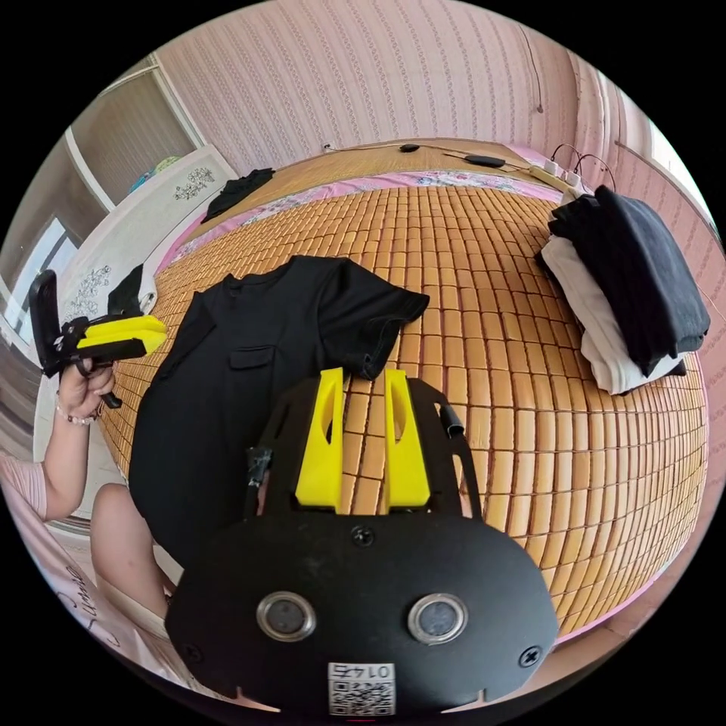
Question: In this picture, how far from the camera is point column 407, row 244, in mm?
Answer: 289 mm.

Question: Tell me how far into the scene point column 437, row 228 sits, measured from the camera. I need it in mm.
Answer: 291 mm.

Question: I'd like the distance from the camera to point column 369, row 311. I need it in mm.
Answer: 237 mm.

